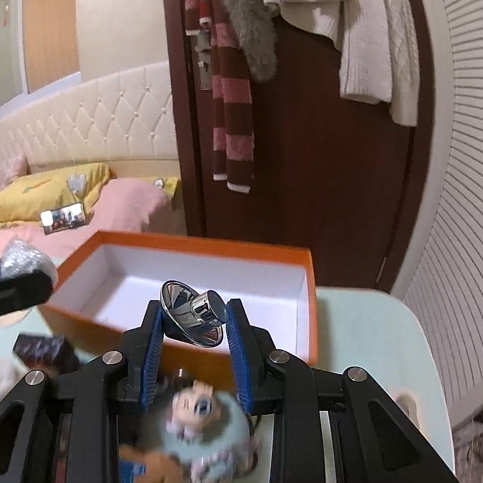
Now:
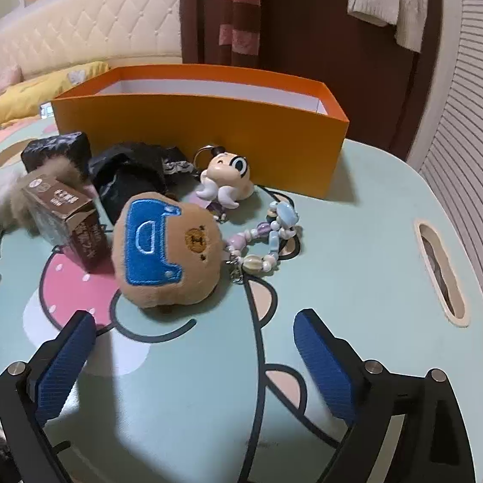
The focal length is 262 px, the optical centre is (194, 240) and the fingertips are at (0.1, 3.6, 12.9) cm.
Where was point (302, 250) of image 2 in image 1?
[260, 463]
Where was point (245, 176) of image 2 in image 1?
[209, 416]
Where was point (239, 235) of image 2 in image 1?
[201, 464]
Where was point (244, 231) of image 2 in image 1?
[206, 457]
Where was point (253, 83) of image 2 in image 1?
[234, 257]
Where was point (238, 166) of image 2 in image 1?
[202, 411]
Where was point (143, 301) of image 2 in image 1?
out of view
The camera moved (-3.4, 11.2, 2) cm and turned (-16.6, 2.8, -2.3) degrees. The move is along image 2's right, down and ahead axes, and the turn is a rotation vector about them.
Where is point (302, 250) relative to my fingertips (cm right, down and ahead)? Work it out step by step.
Match in image 1: (260, 463)
Lens distortion: too large to triangulate
Depth ≈ 15.2 cm
Right of the camera ≈ 6.7 cm
Down from the camera ≈ 0.6 cm
From the fingertips = (right, down, depth) − fingertips = (6.7, 0.6, 15.2) − (0.1, 3.6, 12.9) = (6.6, -3.0, 2.3) cm
Between the fingers? no
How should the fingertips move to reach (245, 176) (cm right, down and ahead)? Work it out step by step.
Match in image 1: (209, 416)
Lens distortion: too large to triangulate
Depth ≈ 16.1 cm
Right of the camera ≈ 3.3 cm
Down from the camera ≈ -4.0 cm
From the fingertips = (right, down, depth) − fingertips = (3.3, -4.0, 16.1) − (0.1, 3.6, 12.9) = (3.2, -7.6, 3.2) cm
Between the fingers? no
